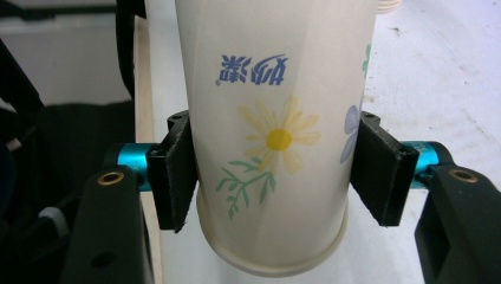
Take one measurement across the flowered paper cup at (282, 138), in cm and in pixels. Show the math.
True span ≈ 5.4 cm
Endpoints: (193, 138), (355, 138)
Span in the image = 355 - 193 = 162 px
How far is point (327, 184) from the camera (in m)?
0.085
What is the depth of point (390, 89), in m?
0.230
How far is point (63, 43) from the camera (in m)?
1.191
